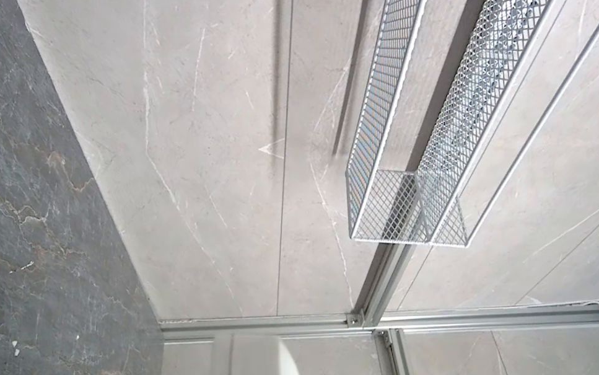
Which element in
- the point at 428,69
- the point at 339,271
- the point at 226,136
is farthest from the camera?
the point at 339,271

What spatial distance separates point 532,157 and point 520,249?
22.4 cm

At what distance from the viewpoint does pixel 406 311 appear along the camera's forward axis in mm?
868

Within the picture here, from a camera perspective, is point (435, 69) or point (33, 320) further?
point (435, 69)

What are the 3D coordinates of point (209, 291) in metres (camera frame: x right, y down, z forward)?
(-0.168, 0.180, 0.739)

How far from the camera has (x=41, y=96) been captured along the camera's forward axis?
0.354 meters

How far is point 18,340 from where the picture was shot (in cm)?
28.8

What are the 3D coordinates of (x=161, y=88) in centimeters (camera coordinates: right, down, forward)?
(-14.4, -9.3, 43.5)

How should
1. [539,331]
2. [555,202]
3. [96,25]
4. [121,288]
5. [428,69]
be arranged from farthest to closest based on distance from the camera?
[539,331] > [555,202] > [121,288] > [428,69] > [96,25]

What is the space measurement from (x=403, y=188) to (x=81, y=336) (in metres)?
0.391

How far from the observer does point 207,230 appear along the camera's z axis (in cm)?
61.1

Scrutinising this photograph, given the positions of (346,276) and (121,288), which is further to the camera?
(346,276)

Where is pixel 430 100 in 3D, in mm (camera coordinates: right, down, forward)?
(142, -87, 489)

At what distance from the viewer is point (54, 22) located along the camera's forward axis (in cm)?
37.4

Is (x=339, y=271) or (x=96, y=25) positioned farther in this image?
(x=339, y=271)

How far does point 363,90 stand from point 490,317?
651 millimetres

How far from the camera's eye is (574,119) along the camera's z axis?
0.528 m

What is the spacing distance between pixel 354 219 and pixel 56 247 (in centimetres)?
29.9

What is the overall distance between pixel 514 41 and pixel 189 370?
72.5 cm

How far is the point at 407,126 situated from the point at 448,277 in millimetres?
379

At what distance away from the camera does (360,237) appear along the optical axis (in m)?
0.459

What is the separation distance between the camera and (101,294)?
45.9 cm

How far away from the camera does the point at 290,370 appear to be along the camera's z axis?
76 millimetres
